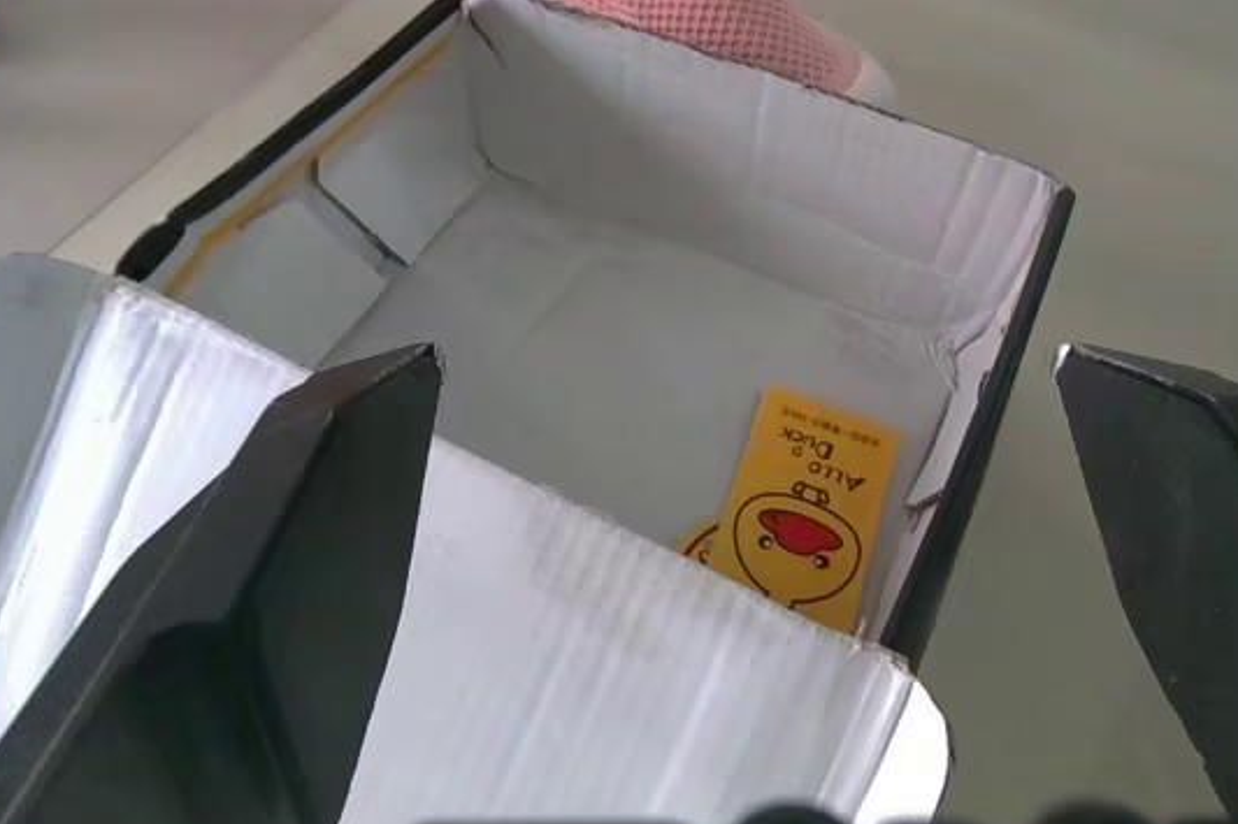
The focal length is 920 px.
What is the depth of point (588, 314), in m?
0.27
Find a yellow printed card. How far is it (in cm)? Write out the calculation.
Position in the image: (802, 516)
Opposite edges: (735, 481), (877, 533)
Size in the image = sqrt((877 - 735)^2 + (533 - 481)^2) = 151 px
Physical size: about 3.8 cm
Distance = focal length * physical size / size in the image = 920 * 3.8 / 151 = 23.2 cm
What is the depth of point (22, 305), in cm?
18.0
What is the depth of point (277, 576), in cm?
6.2
